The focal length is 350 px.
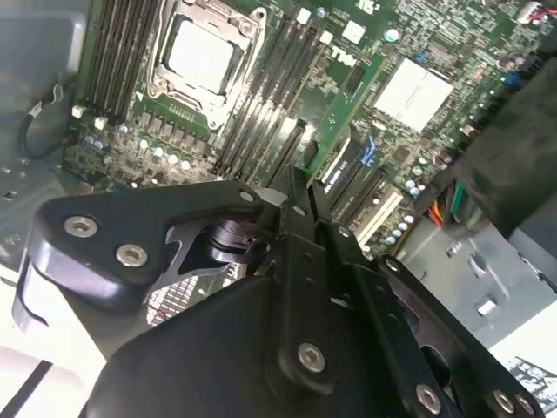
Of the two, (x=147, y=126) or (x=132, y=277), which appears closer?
(x=132, y=277)

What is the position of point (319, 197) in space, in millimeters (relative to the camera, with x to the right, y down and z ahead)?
(18, -4, 150)

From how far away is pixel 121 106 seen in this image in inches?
11.62

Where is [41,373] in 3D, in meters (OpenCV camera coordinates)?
(-0.927, 0.655, 1.339)

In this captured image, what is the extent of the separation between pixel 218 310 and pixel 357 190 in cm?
25.9

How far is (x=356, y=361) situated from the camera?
77 mm

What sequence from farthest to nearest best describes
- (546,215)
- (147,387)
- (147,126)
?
(147,126) → (546,215) → (147,387)

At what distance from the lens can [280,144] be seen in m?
0.30

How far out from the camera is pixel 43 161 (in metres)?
0.29

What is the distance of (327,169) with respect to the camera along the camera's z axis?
9.23 inches

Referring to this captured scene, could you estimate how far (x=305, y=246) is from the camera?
101 millimetres

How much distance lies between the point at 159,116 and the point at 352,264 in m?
0.25

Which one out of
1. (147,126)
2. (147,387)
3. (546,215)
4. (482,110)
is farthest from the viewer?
(147,126)

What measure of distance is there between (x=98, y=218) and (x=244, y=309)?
39mm

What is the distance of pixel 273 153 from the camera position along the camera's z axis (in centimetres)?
30.6

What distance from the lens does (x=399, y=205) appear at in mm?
316

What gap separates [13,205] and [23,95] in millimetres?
80

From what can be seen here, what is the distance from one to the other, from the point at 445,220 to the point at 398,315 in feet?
0.68

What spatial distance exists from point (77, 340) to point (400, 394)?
65 mm

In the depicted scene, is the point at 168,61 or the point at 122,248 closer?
the point at 122,248

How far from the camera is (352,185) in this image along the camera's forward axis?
31.2cm

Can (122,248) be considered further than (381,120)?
No

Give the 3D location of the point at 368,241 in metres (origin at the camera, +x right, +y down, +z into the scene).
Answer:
(0.089, 0.034, 0.337)
